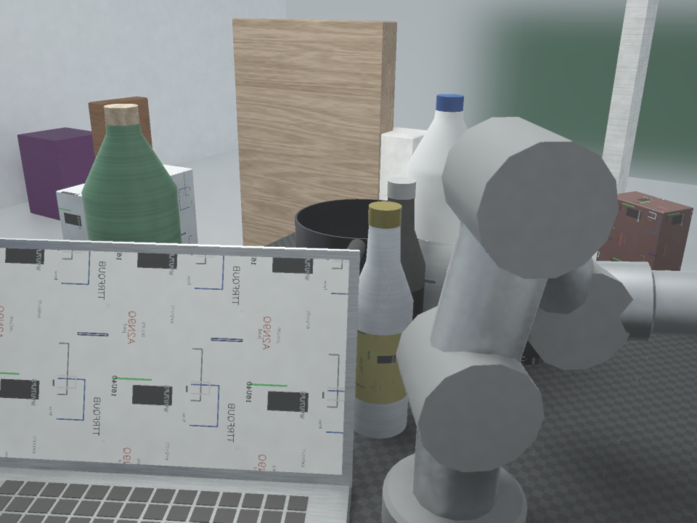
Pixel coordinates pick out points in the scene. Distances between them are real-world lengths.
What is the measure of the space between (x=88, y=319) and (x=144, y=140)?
0.173 metres

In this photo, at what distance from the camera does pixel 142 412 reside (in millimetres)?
565

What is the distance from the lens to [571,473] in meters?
0.592

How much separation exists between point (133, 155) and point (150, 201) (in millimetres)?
44

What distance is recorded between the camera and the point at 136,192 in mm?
585

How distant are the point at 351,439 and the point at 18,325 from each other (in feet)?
1.024

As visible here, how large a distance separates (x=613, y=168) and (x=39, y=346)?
7.387ft

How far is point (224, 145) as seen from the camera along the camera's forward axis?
5467 mm

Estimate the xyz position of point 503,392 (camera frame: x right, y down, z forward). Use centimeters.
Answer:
(10.4, 8.8, 43.2)

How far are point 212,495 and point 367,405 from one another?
6.62 inches

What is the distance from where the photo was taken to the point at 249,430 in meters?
0.560

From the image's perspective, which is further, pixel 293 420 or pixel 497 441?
pixel 293 420

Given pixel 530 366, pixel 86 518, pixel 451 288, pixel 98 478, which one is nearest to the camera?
pixel 451 288

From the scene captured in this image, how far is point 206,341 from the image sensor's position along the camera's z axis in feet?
1.846

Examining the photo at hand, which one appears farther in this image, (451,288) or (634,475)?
(634,475)

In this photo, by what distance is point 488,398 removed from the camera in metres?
0.433

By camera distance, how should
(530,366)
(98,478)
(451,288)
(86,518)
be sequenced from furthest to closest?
(530,366) > (98,478) > (86,518) > (451,288)

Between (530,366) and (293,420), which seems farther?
(530,366)

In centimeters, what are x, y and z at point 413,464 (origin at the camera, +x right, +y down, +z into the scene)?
(5.5, 17.3, 54.8)

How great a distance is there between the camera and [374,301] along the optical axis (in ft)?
1.932

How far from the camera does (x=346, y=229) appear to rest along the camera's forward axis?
104.9 cm

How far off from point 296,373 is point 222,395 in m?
0.068

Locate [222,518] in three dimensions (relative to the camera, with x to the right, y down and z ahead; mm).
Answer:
(-101, 207, 516)
